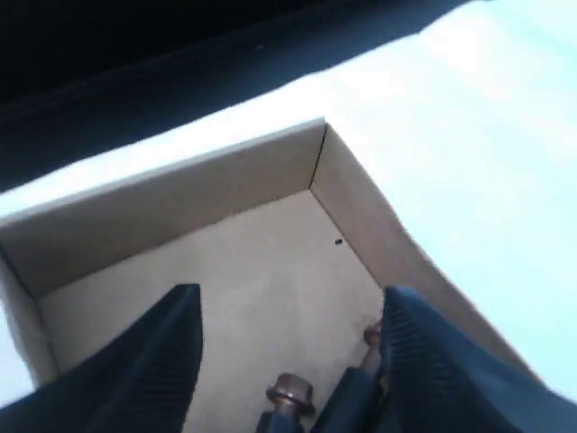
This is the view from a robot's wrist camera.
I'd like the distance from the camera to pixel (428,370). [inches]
3 inches
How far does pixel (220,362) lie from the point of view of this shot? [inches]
8 inches
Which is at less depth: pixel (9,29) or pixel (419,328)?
pixel (419,328)
